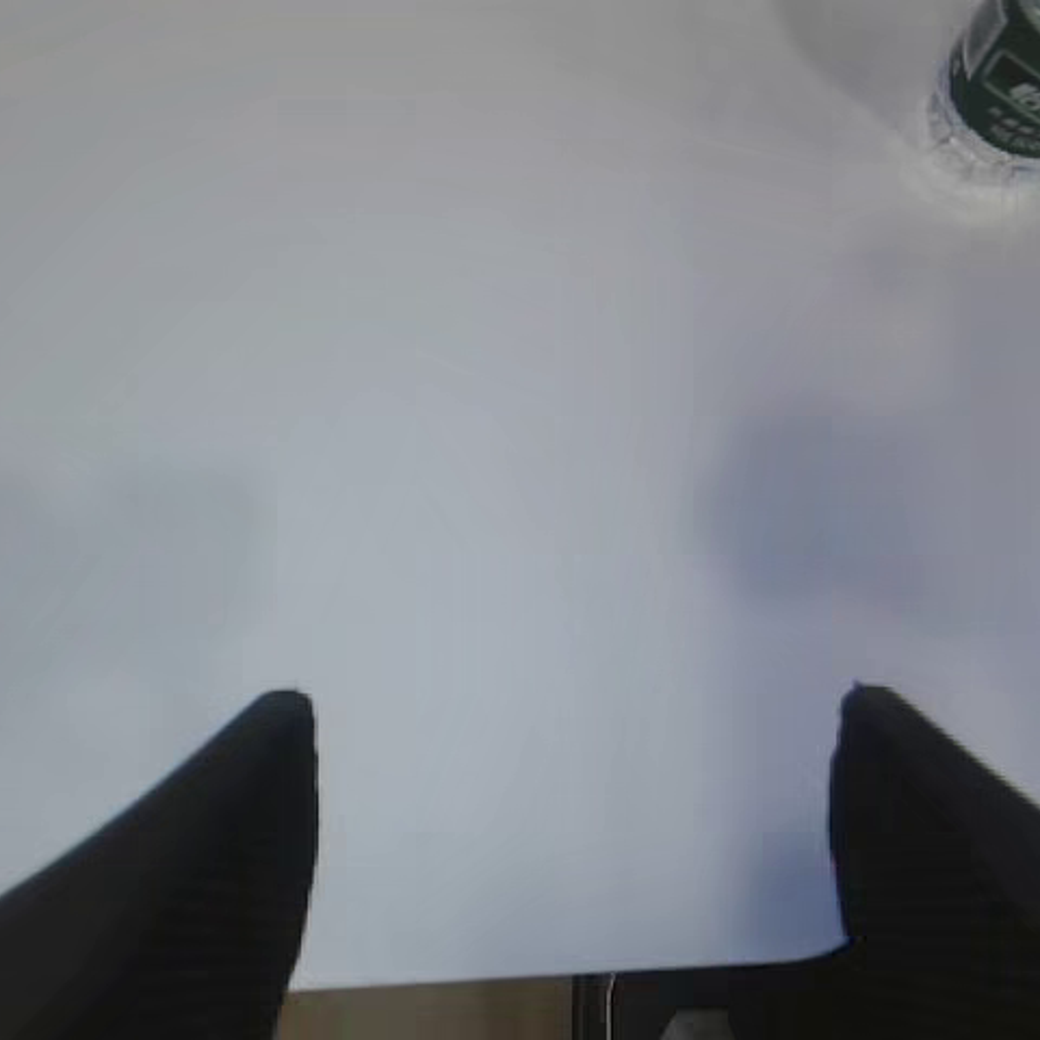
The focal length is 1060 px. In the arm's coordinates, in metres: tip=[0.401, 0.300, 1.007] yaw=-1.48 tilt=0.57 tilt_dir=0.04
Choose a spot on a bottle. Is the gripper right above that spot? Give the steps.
Bottle: pixel (1038, 76)
Where the gripper would land: (544, 725)
Offset right in the picture ≈ 0.147 m
Offset up in the picture ≈ 0.193 m
Picture right, in the arm's axes = (cos(yaw), sin(yaw)) = (cos(-1.48), sin(-1.48)) = (0.091, -0.996)
Picture up, in the arm's axes = (-sin(yaw), cos(yaw)) = (0.996, 0.091)
Move = offset right × picture right + offset up × picture up = 0.147 × (0.091, -0.996) + 0.193 × (0.996, 0.091) = (0.206, -0.129) m
New position = tip + move = (0.401, 0.300) + (0.206, -0.129) = (0.607, 0.171) m
Length of the move = √(0.206² + (-0.129)²) = 0.243 m
Lined up (within 0.02 m)? 0.243 ≥ 0.02, so no
